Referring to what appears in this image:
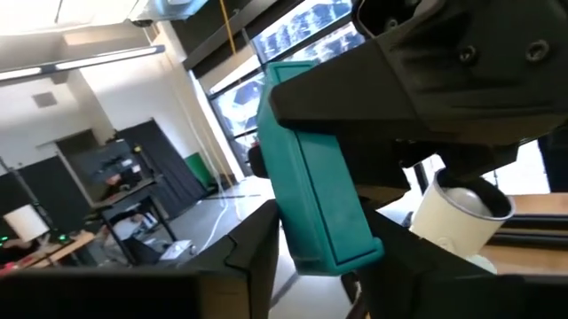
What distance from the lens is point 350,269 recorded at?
0.234ft

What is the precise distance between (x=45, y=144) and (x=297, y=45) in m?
3.758

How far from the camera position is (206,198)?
530.8 cm

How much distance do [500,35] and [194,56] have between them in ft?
16.762

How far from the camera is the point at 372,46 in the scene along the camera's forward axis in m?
0.082

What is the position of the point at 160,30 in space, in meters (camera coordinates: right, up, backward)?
(-1.899, 1.985, -4.283)

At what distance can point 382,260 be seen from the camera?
0.075 meters

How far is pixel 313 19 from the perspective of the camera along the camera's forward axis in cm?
358.5

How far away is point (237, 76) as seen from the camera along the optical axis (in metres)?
4.613

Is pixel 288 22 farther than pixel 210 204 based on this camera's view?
No

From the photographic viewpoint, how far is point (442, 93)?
0.079 meters

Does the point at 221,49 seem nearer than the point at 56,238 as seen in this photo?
No

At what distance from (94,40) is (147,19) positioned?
0.694 m

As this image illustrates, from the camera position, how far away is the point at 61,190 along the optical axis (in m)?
3.575

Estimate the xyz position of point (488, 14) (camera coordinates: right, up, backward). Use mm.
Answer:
(58, 42, -81)

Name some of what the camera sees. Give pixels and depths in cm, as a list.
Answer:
- teal block (311, 159): 7.8 cm

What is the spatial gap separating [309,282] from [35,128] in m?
4.277

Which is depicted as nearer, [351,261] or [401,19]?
[351,261]
